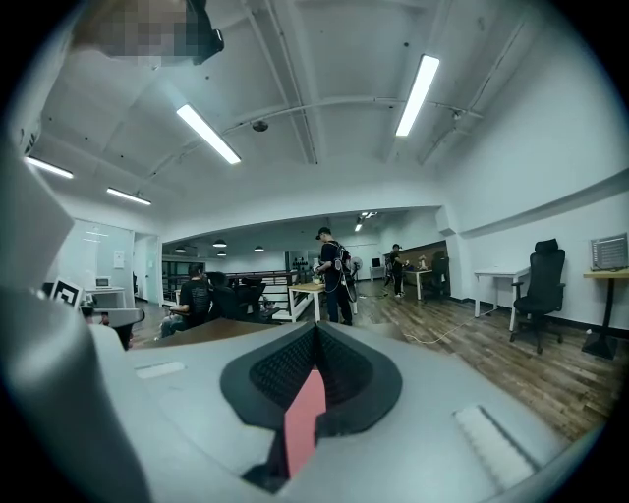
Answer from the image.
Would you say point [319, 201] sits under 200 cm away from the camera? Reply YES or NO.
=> NO
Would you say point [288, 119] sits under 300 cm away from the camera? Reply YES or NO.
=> YES
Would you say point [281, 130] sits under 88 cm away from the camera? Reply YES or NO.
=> NO
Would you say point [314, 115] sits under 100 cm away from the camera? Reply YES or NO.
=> NO
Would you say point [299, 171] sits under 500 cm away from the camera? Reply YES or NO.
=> YES
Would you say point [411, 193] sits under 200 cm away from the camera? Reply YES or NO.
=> NO
